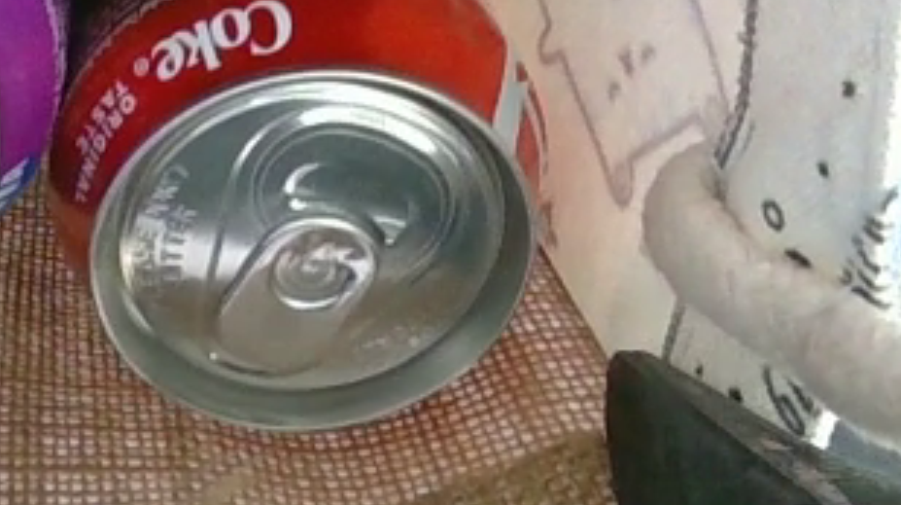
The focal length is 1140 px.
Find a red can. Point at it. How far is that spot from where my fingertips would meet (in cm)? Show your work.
Where the fingertips would meet: pixel (268, 367), depth ≈ 14.9 cm
Red can: pixel (298, 162), depth ≈ 12.9 cm
Forward = object depth - fingertip depth = 12.9 - 14.9 = -2.0 cm
Right of the fingertips ≈ 0.4 cm
Down from the fingertips ≈ -2.6 cm
Total distance = √(forward² + right² + down²) = √((-2.0)² + 0.4² + (-2.6)²) = 3.3 cm
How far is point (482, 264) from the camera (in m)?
0.142
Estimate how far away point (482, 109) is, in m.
0.131
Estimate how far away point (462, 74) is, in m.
0.130
